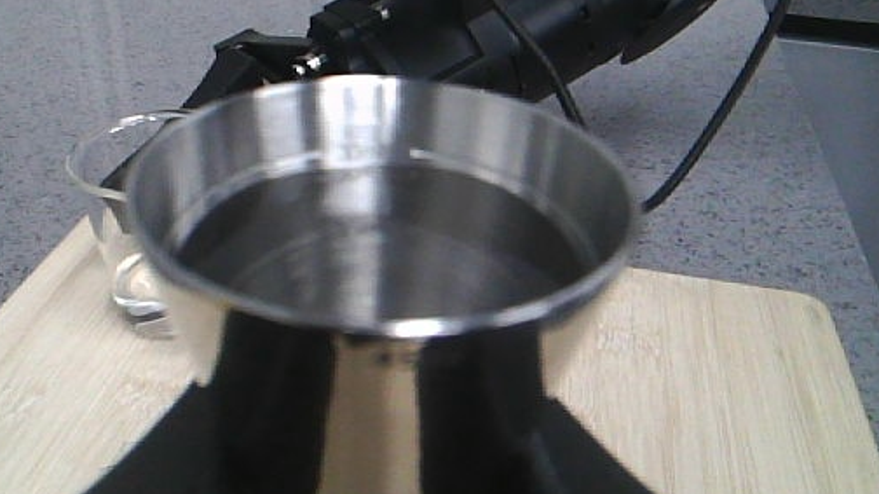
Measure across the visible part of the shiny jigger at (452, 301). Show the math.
Actual size ≈ 3.9 cm
Edge pixels: (210, 392), (631, 234)
Size in the image = sqrt((631 - 210)^2 + (392 - 234)^2) = 450 px
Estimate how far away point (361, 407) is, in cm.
6.7
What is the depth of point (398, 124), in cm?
10.2
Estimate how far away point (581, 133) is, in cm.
9.1
